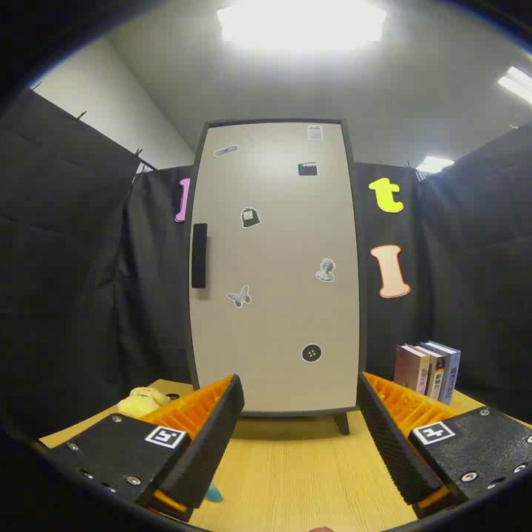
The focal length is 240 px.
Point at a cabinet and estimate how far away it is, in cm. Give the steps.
Position in the image: (275, 266)
Edge pixels: (189, 268), (357, 266)
Size in the image = √((357 − 189)² + (268 − 266)²) = 168 px
Physical size ≈ 33.8 cm
Distance from the camera = focal length × physical size / size in the image = 240 × 33.8 / 168 = 48.3 cm
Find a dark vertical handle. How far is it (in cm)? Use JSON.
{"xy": [199, 255], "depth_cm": 44.8}
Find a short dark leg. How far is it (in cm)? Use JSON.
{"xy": [343, 423], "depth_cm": 54.6}
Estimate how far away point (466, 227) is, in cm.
89.3
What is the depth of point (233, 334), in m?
0.451
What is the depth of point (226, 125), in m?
0.503
